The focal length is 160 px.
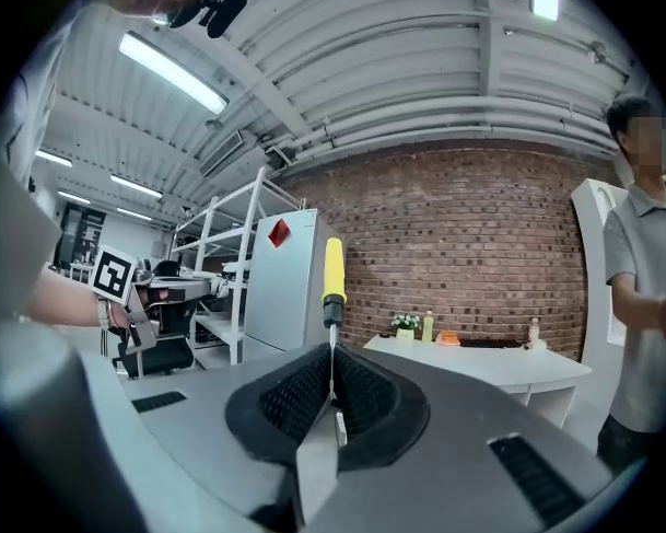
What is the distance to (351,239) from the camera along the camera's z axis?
147.7cm

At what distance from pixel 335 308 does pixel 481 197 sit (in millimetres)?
1572

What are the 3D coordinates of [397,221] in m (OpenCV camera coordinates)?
(0.538, -0.375, 1.301)

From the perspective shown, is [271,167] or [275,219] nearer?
[275,219]

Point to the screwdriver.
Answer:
(333, 280)

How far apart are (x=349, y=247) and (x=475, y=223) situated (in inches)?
41.46

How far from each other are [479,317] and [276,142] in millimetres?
2596

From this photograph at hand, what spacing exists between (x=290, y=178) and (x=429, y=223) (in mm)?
1812

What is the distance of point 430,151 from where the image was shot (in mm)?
1232

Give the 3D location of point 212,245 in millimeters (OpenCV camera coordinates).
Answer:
(-1488, -257, 1782)

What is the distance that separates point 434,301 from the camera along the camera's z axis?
1.077 meters

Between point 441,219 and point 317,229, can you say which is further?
point 441,219

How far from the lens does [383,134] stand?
1.257 m

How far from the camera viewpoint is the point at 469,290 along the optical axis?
0.968 metres

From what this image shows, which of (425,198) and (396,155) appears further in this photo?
(396,155)

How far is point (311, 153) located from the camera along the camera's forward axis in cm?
159.2

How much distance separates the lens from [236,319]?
1.067 metres

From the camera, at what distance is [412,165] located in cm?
129.8
